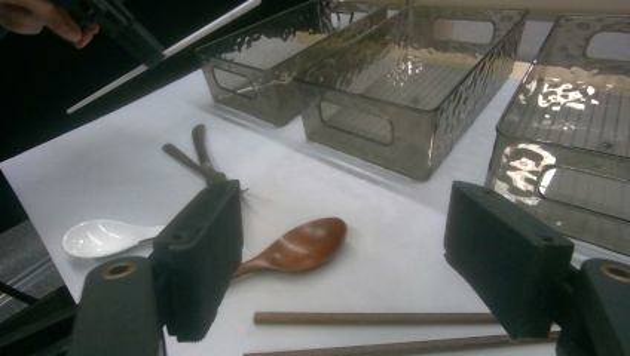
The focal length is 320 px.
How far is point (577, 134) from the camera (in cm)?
32.0
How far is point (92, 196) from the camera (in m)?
0.356
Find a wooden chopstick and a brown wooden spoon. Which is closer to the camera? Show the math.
Wooden chopstick: at (491, 340), depth ≈ 19.1 cm
Brown wooden spoon: at (306, 246), depth ≈ 24.4 cm
Depths: 19.1 < 24.4
Closer: wooden chopstick
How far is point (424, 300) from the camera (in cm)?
21.8
